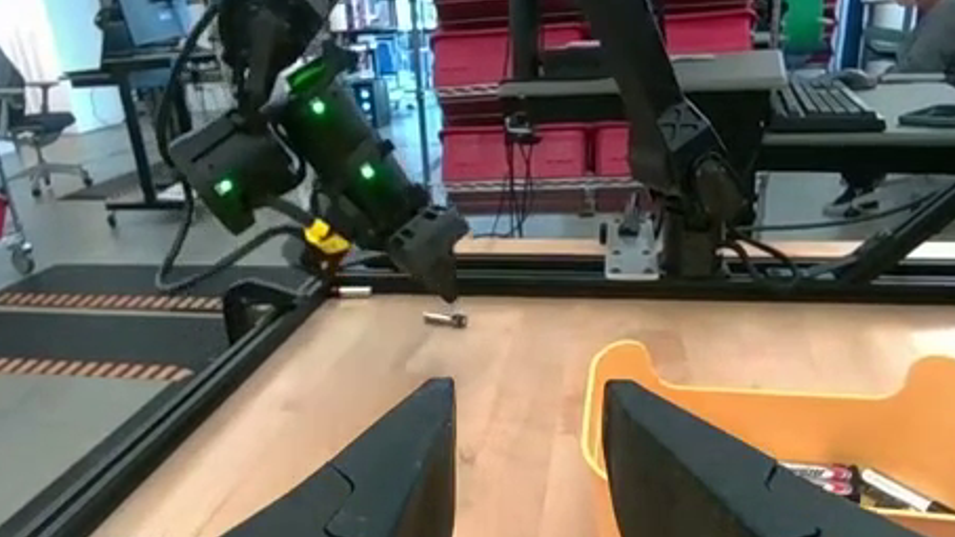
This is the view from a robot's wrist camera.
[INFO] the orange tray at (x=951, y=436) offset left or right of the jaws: right by 236 mm
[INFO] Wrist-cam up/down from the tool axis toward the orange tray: down
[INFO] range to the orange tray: 352 mm
